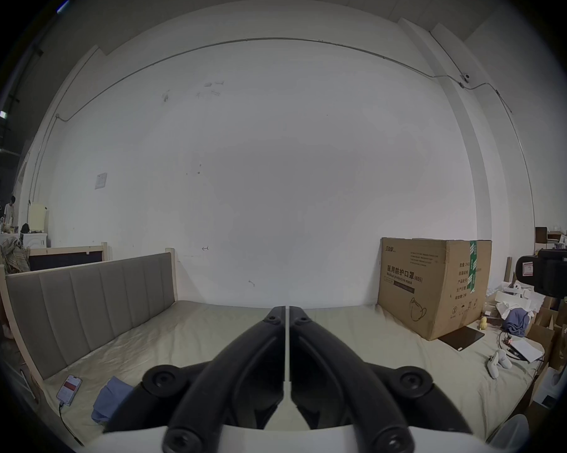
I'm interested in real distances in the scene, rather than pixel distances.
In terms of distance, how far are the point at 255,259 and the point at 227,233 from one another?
258 mm

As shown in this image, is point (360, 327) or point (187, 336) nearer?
point (187, 336)

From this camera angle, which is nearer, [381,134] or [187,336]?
[187,336]

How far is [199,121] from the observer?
1189mm

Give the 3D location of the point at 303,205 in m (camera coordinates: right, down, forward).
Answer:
(0.133, -0.137, 1.167)

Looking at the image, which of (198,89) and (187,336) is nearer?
(187,336)

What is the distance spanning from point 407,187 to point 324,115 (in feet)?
2.874

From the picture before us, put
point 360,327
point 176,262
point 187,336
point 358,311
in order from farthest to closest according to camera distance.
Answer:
point 176,262, point 358,311, point 360,327, point 187,336

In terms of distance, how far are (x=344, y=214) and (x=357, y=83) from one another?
1298 millimetres

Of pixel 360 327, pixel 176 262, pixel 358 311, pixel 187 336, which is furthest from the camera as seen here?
pixel 176 262

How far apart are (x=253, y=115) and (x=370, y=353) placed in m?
1.636

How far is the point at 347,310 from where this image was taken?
1.035m

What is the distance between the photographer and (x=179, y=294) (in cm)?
112.1

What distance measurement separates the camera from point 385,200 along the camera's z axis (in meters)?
1.175

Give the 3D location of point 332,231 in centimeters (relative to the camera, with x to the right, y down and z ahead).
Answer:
(32.6, 3.5, 116.2)

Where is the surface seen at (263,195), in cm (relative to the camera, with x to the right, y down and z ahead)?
(-13.0, -21.0, 116.7)

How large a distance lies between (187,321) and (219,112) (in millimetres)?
1507

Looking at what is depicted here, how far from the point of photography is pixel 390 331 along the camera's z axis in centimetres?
69.9

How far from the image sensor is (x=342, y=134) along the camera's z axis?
1191 millimetres

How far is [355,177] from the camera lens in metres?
1.179

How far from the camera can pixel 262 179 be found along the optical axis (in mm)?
1171

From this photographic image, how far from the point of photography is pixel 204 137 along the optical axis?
118.2 cm

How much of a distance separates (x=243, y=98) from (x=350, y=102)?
901 millimetres
